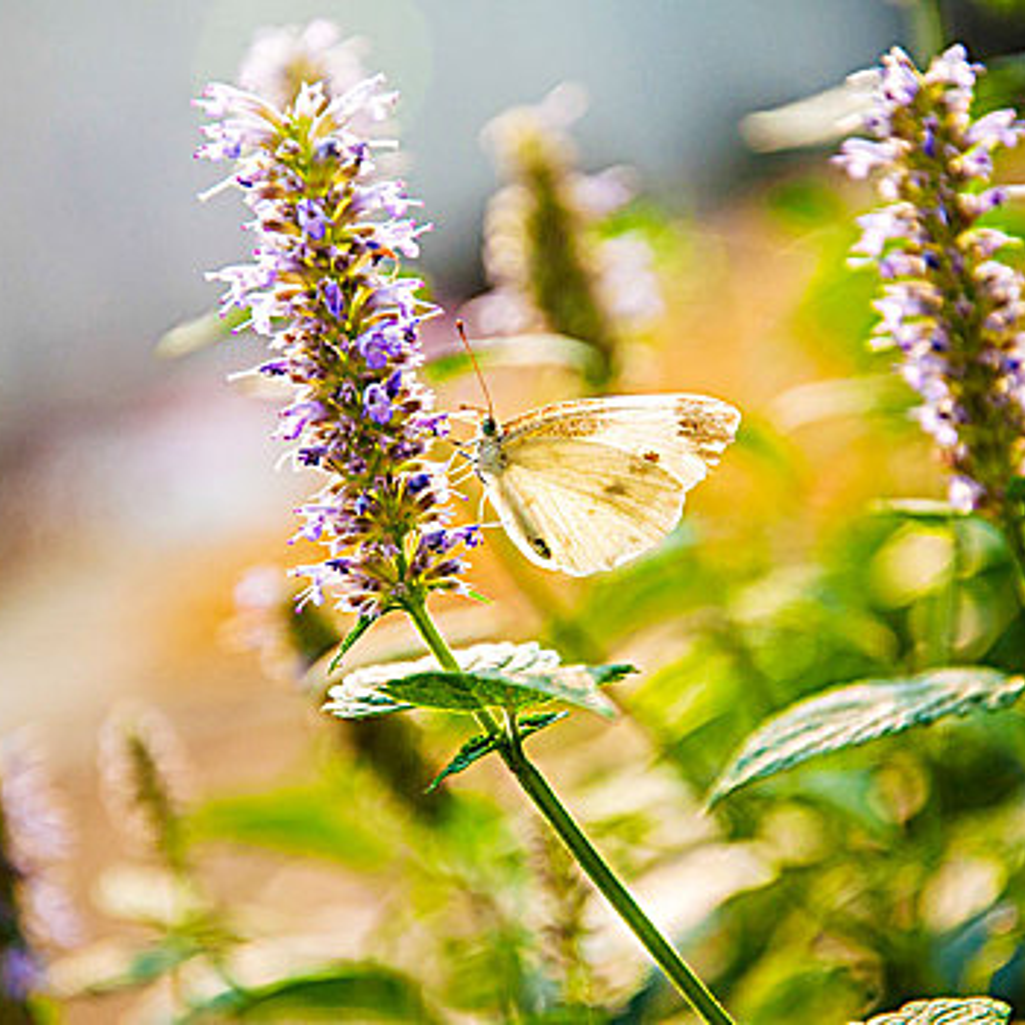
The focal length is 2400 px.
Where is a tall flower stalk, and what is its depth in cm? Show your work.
Position in the image: (953, 270)
Opposite edges: (900, 54), (1000, 511)
Apparent size = sqrt((1000 - 900)^2 + (511 - 54)^2) = 468 px
Actual size: about 5.3 cm
Depth = focal length * actual size / apparent size = 2400 * 5.3 / 468 = 27.2 cm
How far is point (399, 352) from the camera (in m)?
0.25
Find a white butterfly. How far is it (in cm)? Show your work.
Position in the image: (598, 475)
Opposite edges: (496, 508), (736, 426)
Apparent size = sqrt((736 - 496)^2 + (508 - 426)^2) = 254 px
Actual size: about 3.0 cm
Depth = focal length * actual size / apparent size = 2400 * 3.0 / 254 = 28.3 cm
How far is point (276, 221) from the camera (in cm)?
25.2
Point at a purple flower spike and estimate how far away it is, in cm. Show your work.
Position in the image: (341, 323)
Opposite edges: (282, 36), (393, 604)
Apparent size = sqrt((393 - 282)^2 + (604 - 36)^2) = 579 px
Actual size: about 6.0 cm
Depth = focal length * actual size / apparent size = 2400 * 6.0 / 579 = 24.9 cm
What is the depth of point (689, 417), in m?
0.28
